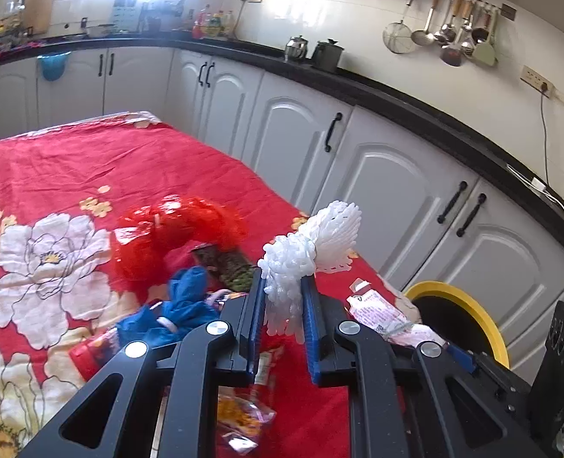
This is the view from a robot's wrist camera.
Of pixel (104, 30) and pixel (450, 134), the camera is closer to pixel (450, 134).
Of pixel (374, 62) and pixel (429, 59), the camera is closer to pixel (429, 59).
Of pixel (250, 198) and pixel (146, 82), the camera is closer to pixel (250, 198).
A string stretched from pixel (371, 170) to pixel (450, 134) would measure 0.251 m.
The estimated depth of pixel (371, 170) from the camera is 0.691 m.
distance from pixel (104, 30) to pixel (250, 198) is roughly 1.809 m
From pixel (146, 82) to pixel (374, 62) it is 1.255 m.
